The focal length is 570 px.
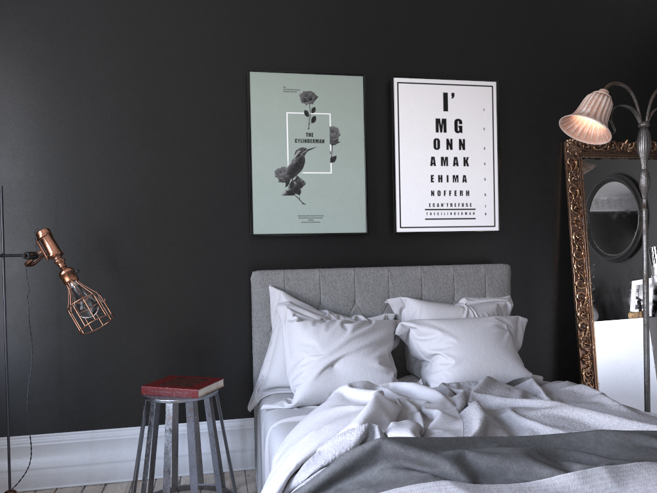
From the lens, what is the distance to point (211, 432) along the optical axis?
9.78 ft

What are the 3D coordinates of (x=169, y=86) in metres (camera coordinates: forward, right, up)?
(3.62, -1.01, 1.09)

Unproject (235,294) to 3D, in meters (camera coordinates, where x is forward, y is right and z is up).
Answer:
(3.72, -0.61, -0.24)

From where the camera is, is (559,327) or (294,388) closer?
(294,388)

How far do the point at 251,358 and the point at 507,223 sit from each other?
2.05 m

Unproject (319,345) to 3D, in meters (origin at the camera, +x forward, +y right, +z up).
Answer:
(3.13, -0.05, -0.48)

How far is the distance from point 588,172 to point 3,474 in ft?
14.4

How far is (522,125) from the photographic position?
4109mm

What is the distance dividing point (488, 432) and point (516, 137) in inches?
101

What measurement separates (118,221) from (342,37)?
1912 mm

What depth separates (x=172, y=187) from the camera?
11.9 ft

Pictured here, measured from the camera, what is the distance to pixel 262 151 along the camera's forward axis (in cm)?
369

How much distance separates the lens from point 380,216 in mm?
3906

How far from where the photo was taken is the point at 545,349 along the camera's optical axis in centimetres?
416

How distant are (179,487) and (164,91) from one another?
2.44 metres

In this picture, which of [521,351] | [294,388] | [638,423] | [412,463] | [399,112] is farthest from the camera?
[521,351]

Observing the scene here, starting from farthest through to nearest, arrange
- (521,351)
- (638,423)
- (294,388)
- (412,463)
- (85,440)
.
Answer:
1. (521,351)
2. (85,440)
3. (294,388)
4. (638,423)
5. (412,463)

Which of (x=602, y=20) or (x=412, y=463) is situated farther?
(x=602, y=20)

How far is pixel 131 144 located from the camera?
3.58 meters

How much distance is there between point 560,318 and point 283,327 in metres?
2.14

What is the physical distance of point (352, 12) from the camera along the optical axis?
385 cm

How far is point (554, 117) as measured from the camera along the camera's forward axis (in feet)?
13.7
